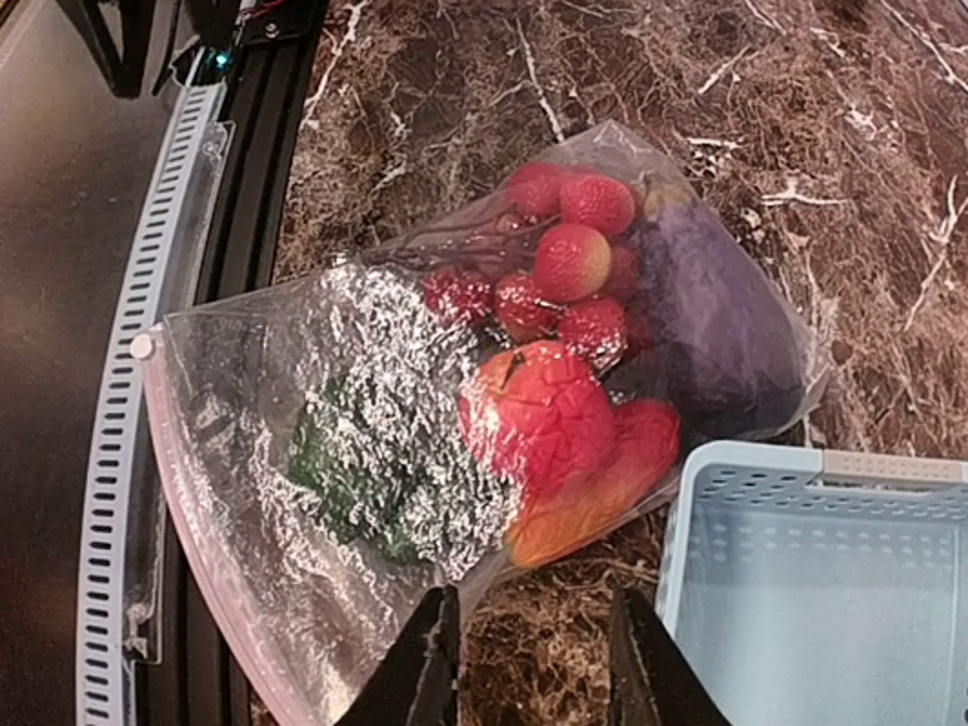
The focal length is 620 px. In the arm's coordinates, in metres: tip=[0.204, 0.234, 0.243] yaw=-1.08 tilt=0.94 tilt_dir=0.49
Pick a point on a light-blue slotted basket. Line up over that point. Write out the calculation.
Light-blue slotted basket: pixel (847, 592)
Where the gripper would land: (535, 608)
Error right in the picture: about 0.174 m
Error up in the picture: about -0.006 m, ignoring height (the point only appears above the landing spot because of the viewpoint)
Picture right, in the arm's axes = (cos(yaw), sin(yaw)) = (cos(-1.08), sin(-1.08)) = (0.471, -0.882)
Picture up, in the arm's axes = (-sin(yaw), cos(yaw)) = (0.882, 0.471)
Move = error right * picture right + error up * picture up = 0.174 * (0.471, -0.882) + (-0.006) * (0.882, 0.471) = (0.077, -0.156) m
Target = tip + move = (0.204, 0.234) + (0.077, -0.156) = (0.281, 0.078) m
Distance to move = sqrt(0.077^2 + (-0.156)^2) = 0.174 m
Lined up already (within 0.02 m)? 0.174 >= 0.02, so no
